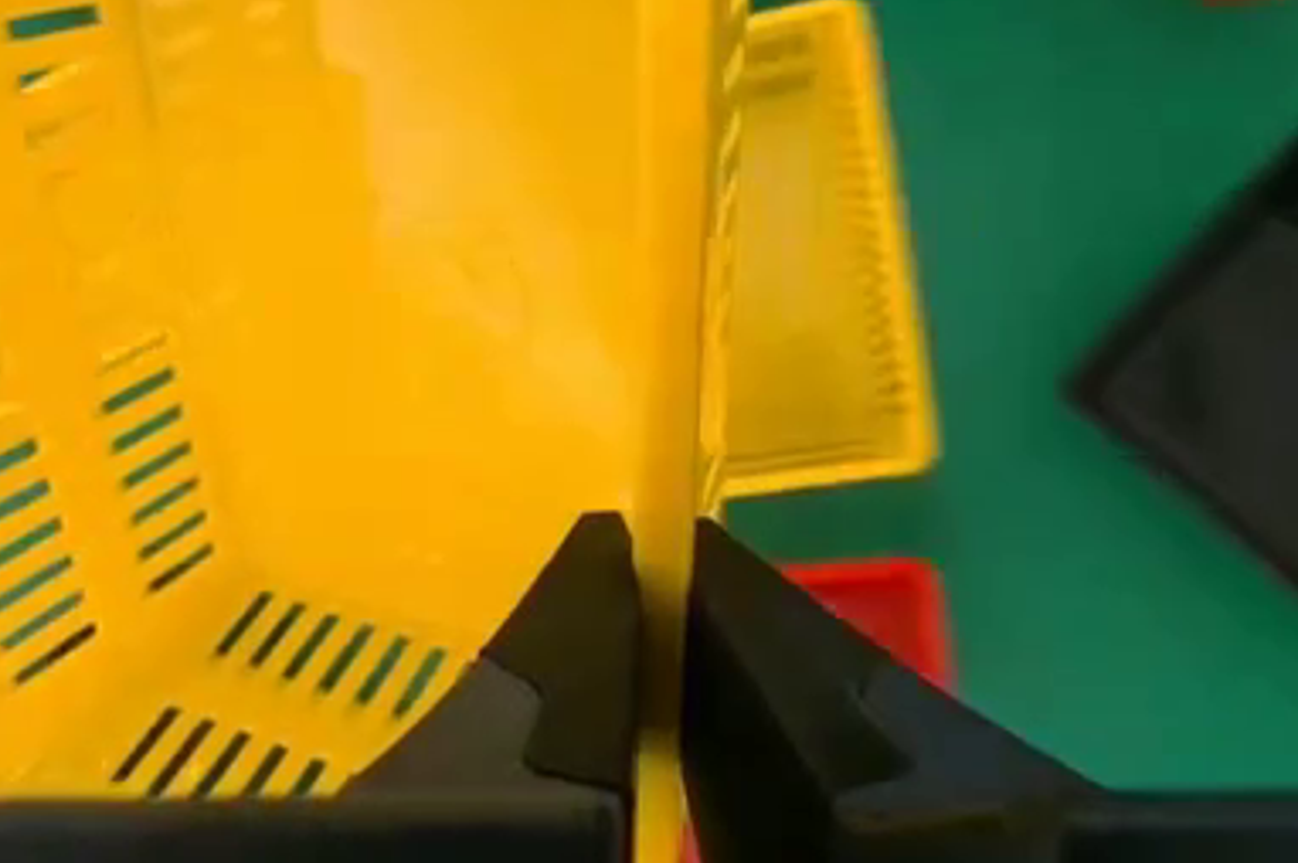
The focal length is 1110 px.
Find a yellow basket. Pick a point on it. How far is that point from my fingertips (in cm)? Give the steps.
Where the fingertips would meet: pixel (675, 565), depth ~ 11.0 cm
Yellow basket: pixel (830, 395), depth ~ 40.3 cm
Ahead = object depth - fingertip depth = 40.3 - 11.0 = 29.3 cm
Right of the fingertips ~ 8.4 cm
Down from the fingertips ~ -1.1 cm
Total distance = sqrt(ahead**2 + right**2 + down**2) = sqrt(29.3**2 + 8.4**2 + (-1.1)**2) = 30.5 cm
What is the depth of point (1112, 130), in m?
0.39
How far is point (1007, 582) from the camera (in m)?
0.39
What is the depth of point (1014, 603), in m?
0.39
